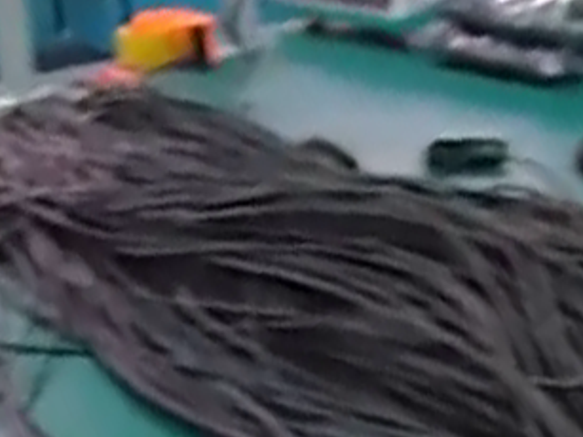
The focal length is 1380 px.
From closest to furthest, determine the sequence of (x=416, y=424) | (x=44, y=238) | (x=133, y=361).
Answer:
(x=416, y=424) → (x=133, y=361) → (x=44, y=238)

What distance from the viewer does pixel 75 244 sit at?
3.524 ft

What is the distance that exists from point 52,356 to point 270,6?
4.120 ft

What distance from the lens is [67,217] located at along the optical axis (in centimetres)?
109.6

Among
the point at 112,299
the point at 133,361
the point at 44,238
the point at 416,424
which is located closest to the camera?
the point at 416,424

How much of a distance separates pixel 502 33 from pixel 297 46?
1.300 feet

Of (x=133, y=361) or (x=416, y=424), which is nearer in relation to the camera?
(x=416, y=424)

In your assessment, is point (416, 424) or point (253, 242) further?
point (253, 242)

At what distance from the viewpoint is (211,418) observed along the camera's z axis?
80.0cm

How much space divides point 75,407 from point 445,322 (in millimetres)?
236

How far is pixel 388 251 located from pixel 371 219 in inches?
1.61

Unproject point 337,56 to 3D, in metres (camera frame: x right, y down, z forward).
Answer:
(0.060, -0.220, 1.888)

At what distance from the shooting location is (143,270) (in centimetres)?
101.2

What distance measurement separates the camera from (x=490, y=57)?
1696mm

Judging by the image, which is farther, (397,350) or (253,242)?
(253,242)

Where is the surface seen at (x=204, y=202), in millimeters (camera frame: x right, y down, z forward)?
(-67, -12, 1052)

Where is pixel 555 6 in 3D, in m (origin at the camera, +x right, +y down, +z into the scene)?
(0.302, -0.244, 1.635)

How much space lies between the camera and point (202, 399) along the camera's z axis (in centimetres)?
81.9

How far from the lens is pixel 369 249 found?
0.92 metres

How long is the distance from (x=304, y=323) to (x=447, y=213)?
0.393 feet

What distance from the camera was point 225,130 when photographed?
130.4cm

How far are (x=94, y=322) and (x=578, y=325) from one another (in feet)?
1.12

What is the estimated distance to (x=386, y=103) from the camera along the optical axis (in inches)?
66.01
